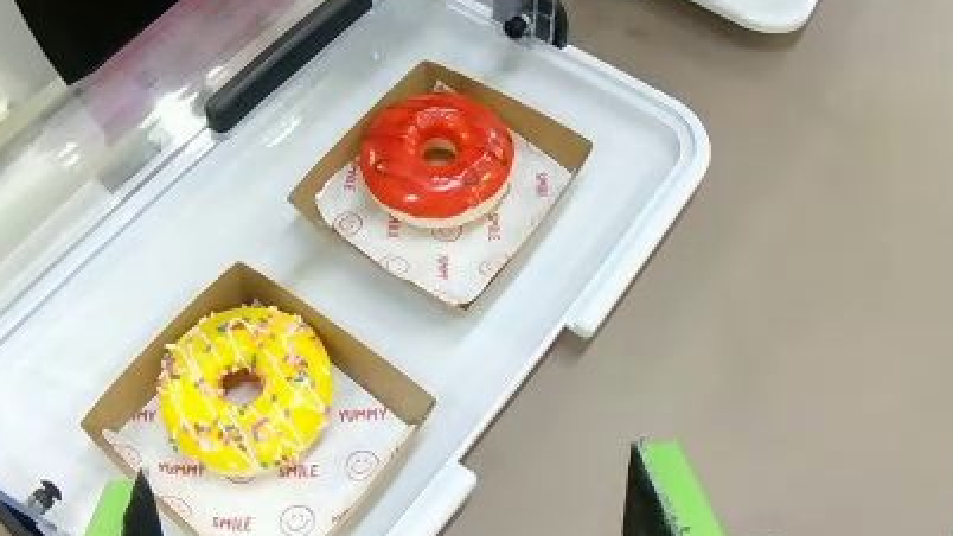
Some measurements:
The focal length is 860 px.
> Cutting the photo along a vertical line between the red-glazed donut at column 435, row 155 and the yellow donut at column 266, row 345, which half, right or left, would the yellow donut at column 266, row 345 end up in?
left
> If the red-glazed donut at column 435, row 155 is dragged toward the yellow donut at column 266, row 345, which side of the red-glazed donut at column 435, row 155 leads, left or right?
left
